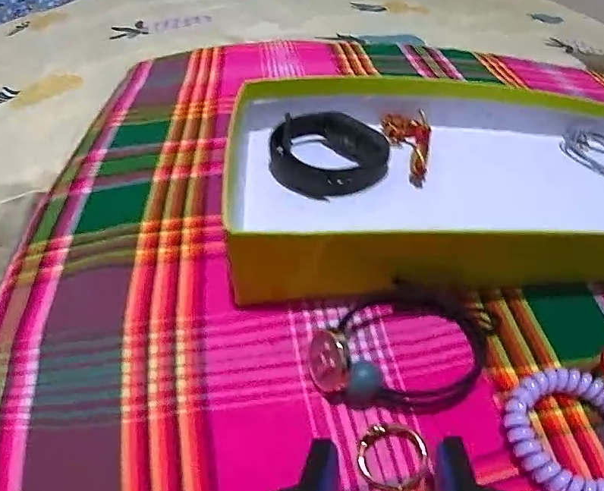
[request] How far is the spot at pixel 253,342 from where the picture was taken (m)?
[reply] 0.161 m from the camera.
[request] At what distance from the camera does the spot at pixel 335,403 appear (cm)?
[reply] Around 14.3 cm.
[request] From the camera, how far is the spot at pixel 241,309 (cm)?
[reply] Its depth is about 17.3 cm.
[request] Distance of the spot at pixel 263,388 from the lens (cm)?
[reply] It's 14.7 cm away.
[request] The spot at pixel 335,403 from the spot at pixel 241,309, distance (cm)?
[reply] The distance is about 5.2 cm.
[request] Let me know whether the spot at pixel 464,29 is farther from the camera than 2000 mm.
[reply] no
